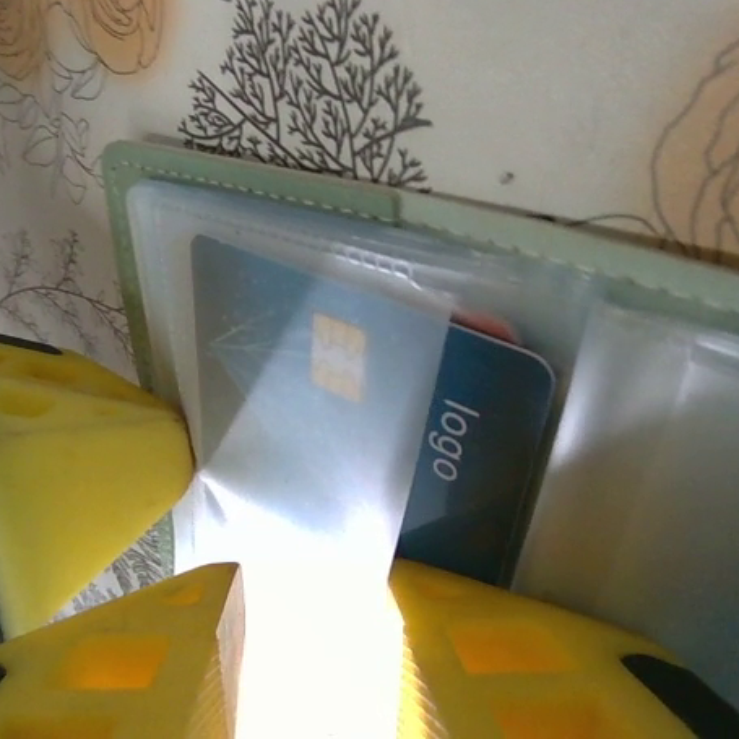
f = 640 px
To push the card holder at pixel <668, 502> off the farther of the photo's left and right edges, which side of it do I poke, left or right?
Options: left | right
right

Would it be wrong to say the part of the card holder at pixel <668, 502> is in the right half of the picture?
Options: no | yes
no

